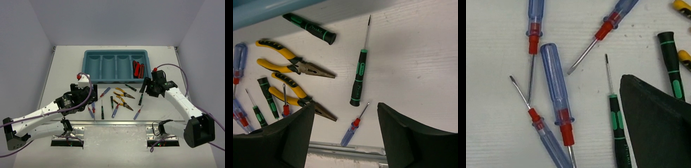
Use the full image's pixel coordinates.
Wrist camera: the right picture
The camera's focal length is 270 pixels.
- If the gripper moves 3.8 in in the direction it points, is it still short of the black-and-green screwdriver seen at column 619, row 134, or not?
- No
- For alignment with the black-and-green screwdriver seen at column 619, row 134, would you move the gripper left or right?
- Right
